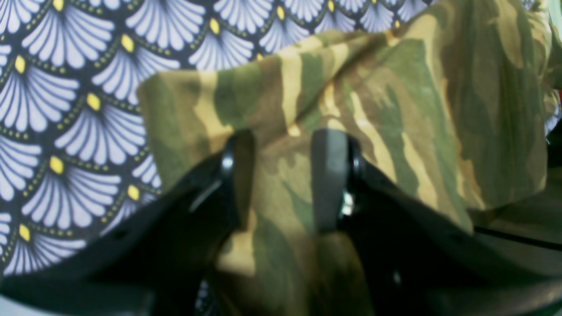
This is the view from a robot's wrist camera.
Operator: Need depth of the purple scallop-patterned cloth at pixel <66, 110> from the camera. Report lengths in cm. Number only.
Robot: 8.3
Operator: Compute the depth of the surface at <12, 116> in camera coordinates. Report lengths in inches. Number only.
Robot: 3.0
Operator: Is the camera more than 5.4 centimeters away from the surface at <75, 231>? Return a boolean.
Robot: True
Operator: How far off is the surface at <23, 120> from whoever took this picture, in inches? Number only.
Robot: 3.1
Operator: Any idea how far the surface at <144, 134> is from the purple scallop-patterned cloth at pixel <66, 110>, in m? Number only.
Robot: 0.026
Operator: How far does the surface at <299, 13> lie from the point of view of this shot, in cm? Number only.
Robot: 11.7
